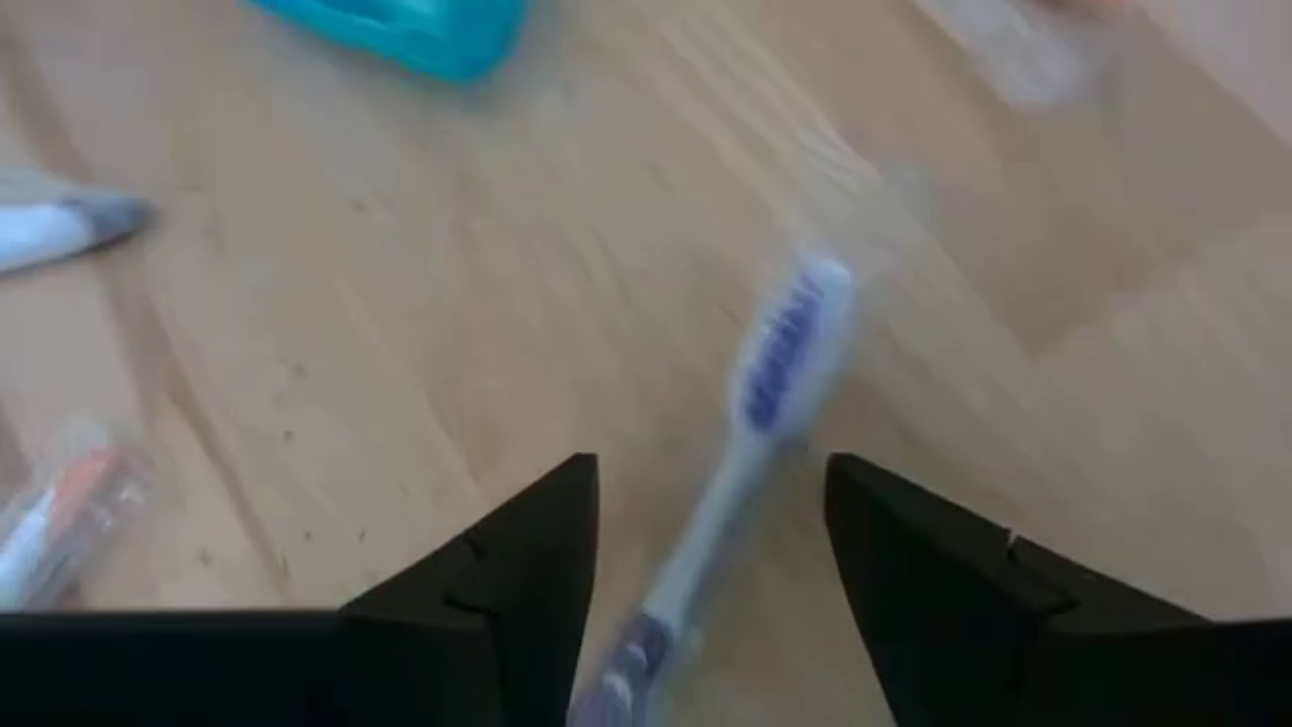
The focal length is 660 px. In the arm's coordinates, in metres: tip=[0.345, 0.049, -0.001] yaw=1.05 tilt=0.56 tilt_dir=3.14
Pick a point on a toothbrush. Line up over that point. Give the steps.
Toothbrush: pixel (796, 346)
Spot straight below the gripper: (712, 480)
Gap right in the image ≈ 0.014 m
Gap up in the image ≈ 0.022 m
Image right, in the arm's axes = (cos(yaw), sin(yaw)) = (cos(1.05), sin(1.05)) = (0.498, 0.867)
Image up, in the arm's axes = (-sin(yaw), cos(yaw)) = (-0.867, 0.498)
Move = gap right * image right + gap up * image up = 0.014 * (0.498, 0.867) + 0.022 * (-0.867, 0.498) = (-0.012, 0.023) m
Goal = tip + move = (0.345, 0.049) + (-0.012, 0.023) = (0.333, 0.072) m
Length of the move = sqrt((-0.012)^2 + 0.023^2) = 0.026 m
Lined up before the move (within 0.02 m)? 0.026 >= 0.02, so no
